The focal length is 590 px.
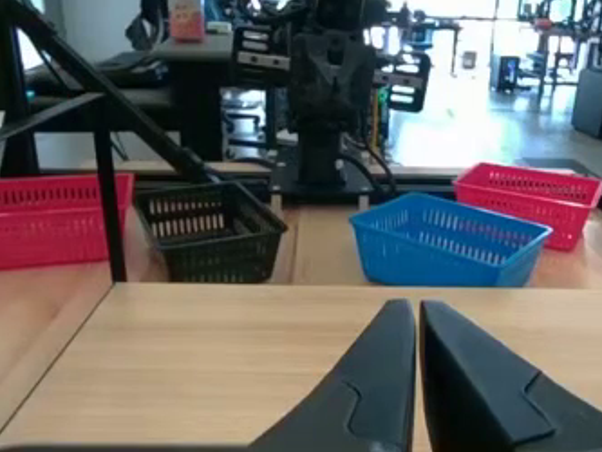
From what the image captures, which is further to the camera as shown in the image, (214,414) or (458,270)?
(458,270)

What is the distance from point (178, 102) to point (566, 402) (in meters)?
1.086

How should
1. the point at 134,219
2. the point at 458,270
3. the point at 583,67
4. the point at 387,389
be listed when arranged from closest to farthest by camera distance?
the point at 387,389, the point at 458,270, the point at 134,219, the point at 583,67

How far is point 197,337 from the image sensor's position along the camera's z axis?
1.204 ft

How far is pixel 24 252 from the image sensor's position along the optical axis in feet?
1.881

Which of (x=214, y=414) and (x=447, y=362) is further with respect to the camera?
(x=214, y=414)

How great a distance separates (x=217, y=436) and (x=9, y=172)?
547 millimetres

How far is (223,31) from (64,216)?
84.2cm

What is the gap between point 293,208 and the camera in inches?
28.40

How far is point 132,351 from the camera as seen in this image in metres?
0.353

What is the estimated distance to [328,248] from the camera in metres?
0.607

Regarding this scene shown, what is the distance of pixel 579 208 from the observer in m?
0.588

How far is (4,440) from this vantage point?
282 millimetres

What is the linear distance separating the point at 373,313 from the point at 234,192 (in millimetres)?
287

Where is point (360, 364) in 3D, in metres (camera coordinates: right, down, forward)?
(0.008, 0.018, 0.077)

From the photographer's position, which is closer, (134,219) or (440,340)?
(440,340)

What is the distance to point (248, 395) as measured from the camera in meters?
0.314

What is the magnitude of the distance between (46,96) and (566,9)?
3527 millimetres

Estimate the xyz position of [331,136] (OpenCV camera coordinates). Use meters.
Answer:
(0.040, -0.110, 0.727)

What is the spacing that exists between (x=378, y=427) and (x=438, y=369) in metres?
0.025

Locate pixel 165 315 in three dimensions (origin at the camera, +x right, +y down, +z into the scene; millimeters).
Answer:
(-86, 58, 394)

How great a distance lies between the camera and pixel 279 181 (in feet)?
2.494

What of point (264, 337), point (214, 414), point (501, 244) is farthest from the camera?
point (501, 244)
